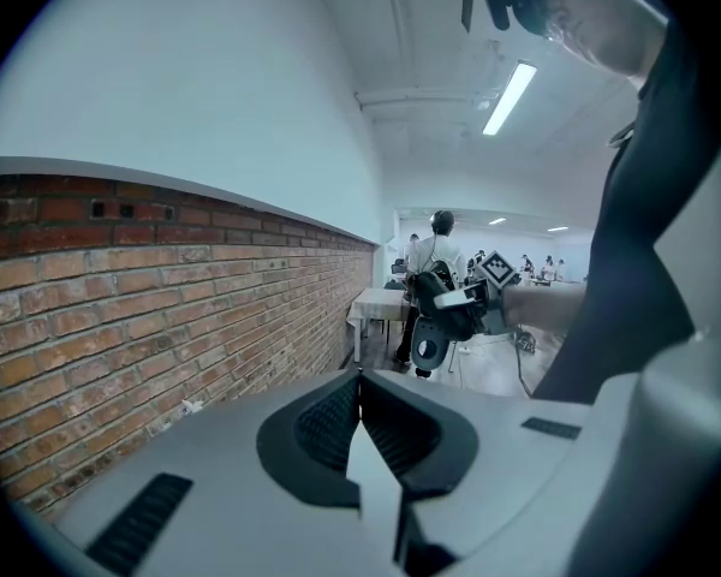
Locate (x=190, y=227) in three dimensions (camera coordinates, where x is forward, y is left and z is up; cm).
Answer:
(40.1, 50.4, 17.8)

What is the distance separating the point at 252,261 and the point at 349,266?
4.242 ft

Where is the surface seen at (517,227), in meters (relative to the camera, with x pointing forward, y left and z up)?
(3.795, -4.118, 1.549)

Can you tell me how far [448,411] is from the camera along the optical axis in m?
0.064

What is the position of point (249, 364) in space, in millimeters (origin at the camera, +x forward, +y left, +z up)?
(667, 468, -329)

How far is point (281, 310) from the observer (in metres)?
0.884

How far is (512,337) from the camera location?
2.654 meters

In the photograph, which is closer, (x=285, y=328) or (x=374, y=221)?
(x=285, y=328)

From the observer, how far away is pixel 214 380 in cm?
49.8

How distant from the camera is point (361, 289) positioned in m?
2.456

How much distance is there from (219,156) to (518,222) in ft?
19.045

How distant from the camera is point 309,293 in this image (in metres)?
1.153

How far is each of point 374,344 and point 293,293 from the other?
1.790m

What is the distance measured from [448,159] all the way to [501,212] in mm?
1301

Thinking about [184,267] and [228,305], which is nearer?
[184,267]

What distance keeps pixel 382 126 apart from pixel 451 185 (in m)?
1.496

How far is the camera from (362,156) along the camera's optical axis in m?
1.605

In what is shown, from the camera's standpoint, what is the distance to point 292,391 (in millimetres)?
82

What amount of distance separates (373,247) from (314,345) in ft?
7.351

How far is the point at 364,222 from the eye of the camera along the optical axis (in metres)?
1.855

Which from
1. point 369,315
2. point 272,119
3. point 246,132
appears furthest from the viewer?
point 369,315

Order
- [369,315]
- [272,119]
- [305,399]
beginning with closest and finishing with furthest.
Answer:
1. [305,399]
2. [272,119]
3. [369,315]
